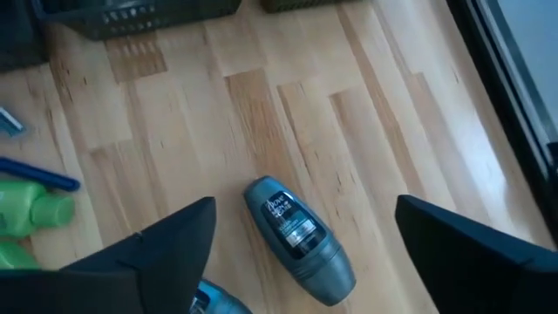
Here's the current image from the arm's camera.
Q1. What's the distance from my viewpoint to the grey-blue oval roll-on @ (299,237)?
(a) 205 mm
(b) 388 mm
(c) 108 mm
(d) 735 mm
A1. (a) 205 mm

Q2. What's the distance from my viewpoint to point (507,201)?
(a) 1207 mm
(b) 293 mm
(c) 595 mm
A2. (b) 293 mm

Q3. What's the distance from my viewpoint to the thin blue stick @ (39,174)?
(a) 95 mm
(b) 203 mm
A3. (b) 203 mm

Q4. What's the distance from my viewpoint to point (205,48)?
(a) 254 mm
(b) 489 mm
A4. (a) 254 mm

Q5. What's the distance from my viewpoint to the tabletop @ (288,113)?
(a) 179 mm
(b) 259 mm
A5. (b) 259 mm

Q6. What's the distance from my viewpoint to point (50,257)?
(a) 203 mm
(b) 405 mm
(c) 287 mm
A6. (a) 203 mm

